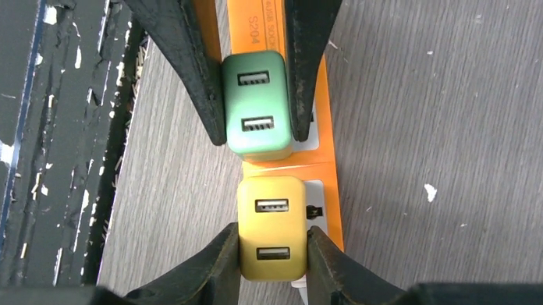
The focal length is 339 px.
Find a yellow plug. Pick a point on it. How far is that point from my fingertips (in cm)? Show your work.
Where the fingertips would meet: at (272, 232), depth ≈ 14.9 cm
Yellow plug: at (270, 226), depth ≈ 12.4 cm
Ahead = object depth - fingertip depth = 12.4 - 14.9 = -2.5 cm
Right of the fingertips ≈ 0.0 cm
Down from the fingertips ≈ -0.5 cm
Total distance = √(ahead² + right² + down²) = √((-2.5)² + 0.0² + (-0.5)²) = 2.5 cm
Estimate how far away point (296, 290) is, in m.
0.207
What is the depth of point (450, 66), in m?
0.198
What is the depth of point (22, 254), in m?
0.219
